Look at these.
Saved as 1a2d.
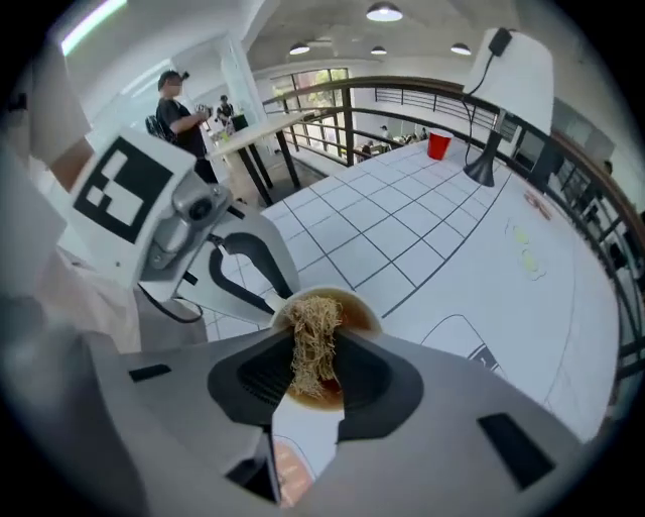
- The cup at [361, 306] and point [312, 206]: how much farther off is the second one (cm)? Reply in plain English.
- Relative to the camera, point [312, 206] is deeper than the cup at [361, 306] by 19.5cm.
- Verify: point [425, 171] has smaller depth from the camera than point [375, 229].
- No.
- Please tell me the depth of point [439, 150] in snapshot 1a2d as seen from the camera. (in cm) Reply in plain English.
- Point [439, 150] in snapshot 1a2d appears at a camera distance of 31.3cm.
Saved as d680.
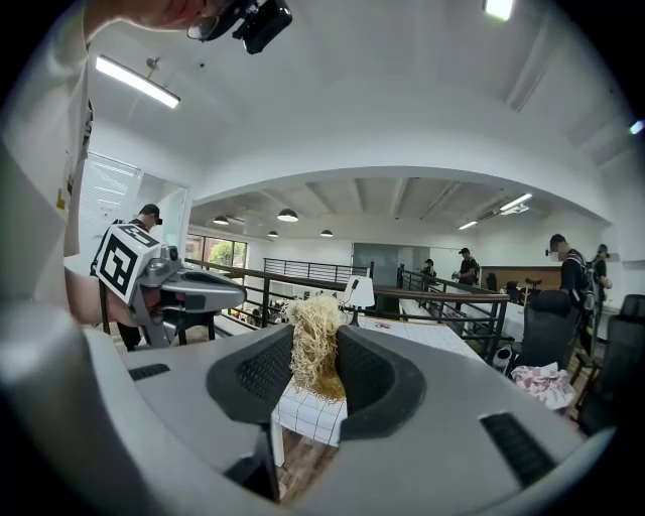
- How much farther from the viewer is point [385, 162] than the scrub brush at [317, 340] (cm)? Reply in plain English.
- Subtracting the depth of the scrub brush at [317, 340] from that of point [385, 162] gives 122.0cm.
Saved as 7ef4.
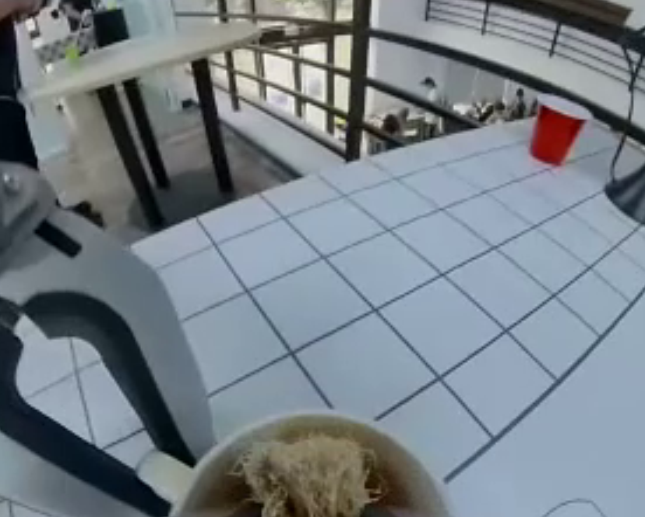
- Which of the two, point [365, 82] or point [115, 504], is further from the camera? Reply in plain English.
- When point [365, 82] and point [115, 504] are compared by camera distance, the farther is point [365, 82].
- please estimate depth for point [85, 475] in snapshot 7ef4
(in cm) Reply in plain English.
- Relative to the camera, point [85, 475] in snapshot 7ef4 sits at a depth of 8.7cm.
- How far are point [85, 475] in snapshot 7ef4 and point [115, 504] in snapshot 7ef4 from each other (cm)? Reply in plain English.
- The segment joining point [85, 475] in snapshot 7ef4 and point [115, 504] in snapshot 7ef4 has a length of 1.4cm.
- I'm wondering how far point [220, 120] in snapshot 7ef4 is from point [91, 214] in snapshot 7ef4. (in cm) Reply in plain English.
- Point [220, 120] in snapshot 7ef4 lies at a distance from point [91, 214] in snapshot 7ef4 of about 115.4cm.
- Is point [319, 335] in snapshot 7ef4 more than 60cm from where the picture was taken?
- No.
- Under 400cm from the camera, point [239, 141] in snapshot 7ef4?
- Yes.
